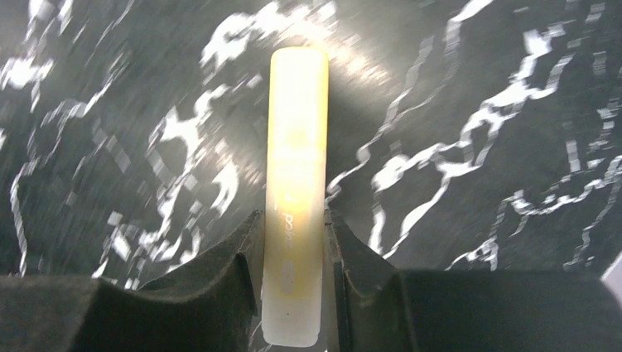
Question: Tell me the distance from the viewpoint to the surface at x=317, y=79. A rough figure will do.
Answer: 14 centimeters, roughly.

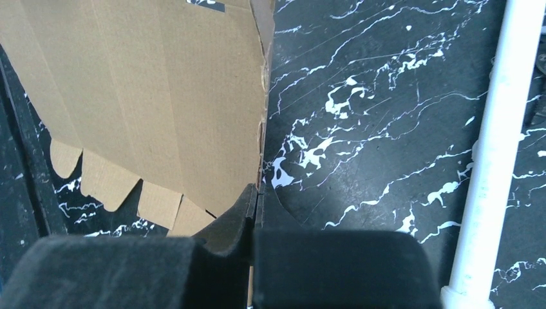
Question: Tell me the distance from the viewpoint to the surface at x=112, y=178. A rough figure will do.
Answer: 30 centimeters, roughly.

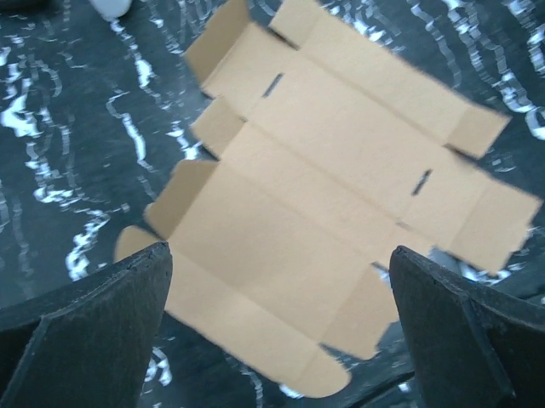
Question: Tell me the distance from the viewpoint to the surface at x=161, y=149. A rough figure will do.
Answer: 36 centimeters, roughly.

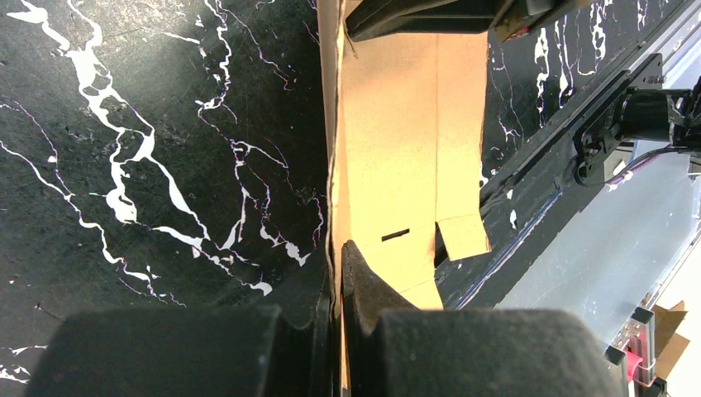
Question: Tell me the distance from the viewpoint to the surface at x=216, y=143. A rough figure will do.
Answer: 21 centimeters, roughly.

